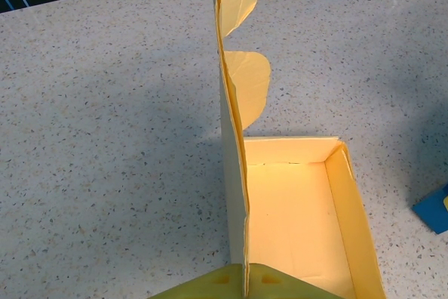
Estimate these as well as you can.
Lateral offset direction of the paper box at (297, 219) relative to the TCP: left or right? Right.
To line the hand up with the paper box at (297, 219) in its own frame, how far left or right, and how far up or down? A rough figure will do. 0.05 m to the right / 0.09 m down.
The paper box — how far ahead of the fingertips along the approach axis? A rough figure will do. Approximately 0.15 m.
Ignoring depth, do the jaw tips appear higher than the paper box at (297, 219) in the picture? No.
